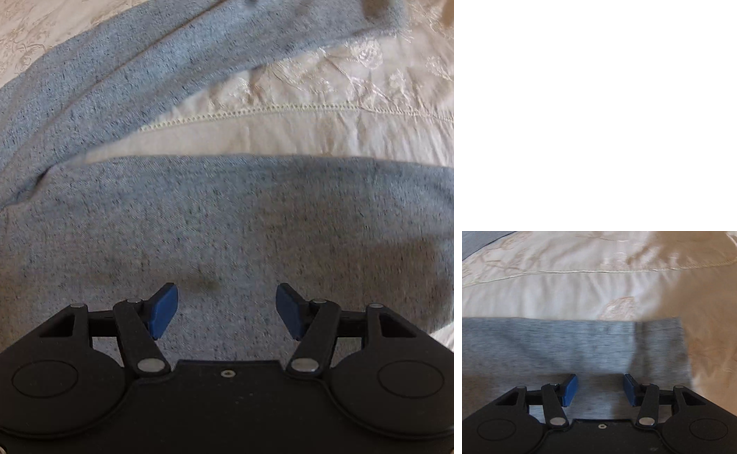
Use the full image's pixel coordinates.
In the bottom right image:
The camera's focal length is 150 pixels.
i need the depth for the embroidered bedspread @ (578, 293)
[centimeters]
Its depth is about 14.3 centimeters.

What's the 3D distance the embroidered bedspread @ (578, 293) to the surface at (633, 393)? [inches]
Around 4.2 inches.

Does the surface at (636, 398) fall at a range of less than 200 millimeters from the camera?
Yes.

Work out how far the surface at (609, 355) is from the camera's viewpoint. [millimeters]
131 millimeters, roughly.

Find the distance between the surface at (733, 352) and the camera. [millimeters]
Estimated at 107 millimeters.

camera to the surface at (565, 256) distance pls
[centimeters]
Roughly 15.3 centimeters from the viewpoint.

